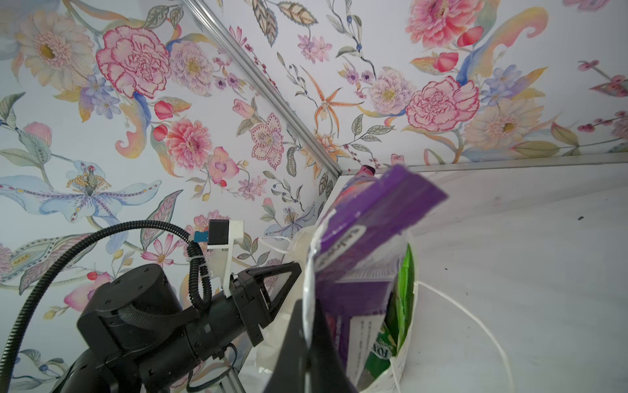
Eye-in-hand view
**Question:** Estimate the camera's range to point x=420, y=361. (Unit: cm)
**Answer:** 38.8

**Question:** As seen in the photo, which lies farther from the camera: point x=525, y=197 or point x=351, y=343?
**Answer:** point x=525, y=197

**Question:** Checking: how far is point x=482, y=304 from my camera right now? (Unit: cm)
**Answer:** 37.7

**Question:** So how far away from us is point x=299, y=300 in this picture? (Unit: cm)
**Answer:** 8.9

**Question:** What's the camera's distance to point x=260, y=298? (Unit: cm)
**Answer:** 28.0

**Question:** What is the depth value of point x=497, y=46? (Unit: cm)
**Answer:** 38.4

